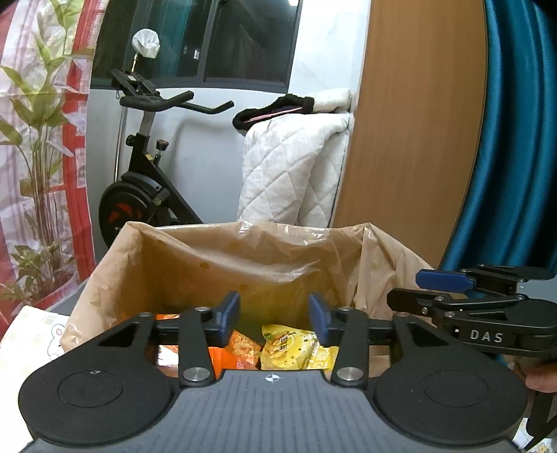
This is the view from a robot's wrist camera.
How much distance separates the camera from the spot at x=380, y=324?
92 mm.
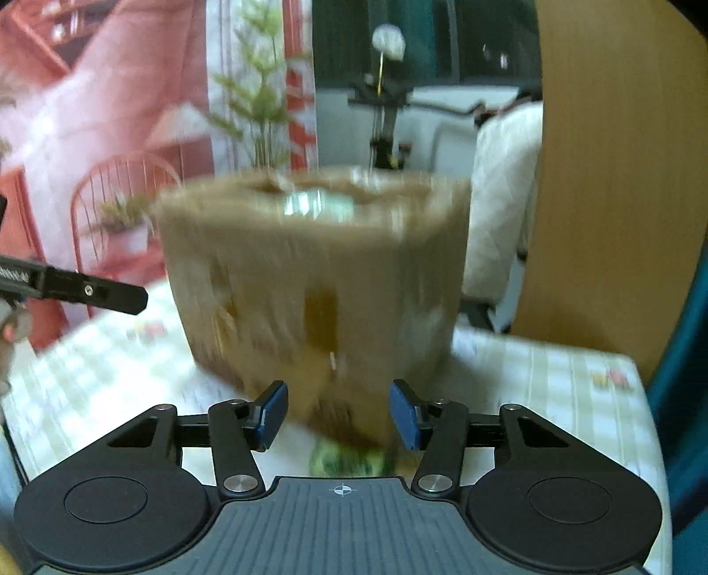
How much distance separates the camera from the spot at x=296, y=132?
1110 mm.
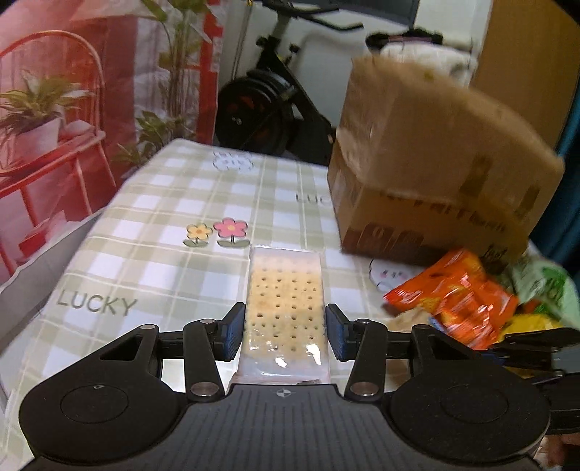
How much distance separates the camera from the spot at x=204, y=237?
289 mm.
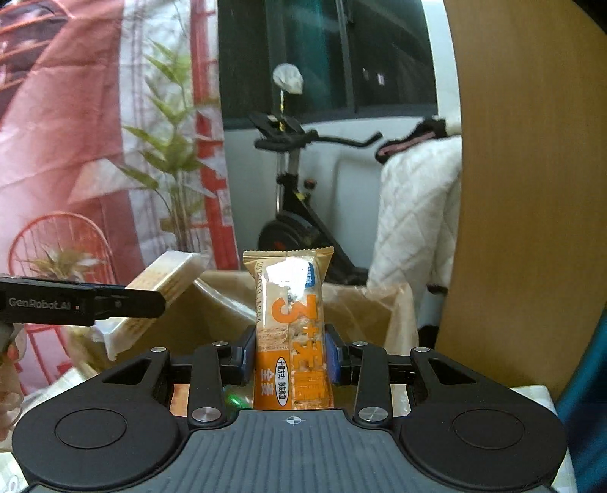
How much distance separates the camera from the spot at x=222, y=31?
1295 mm.
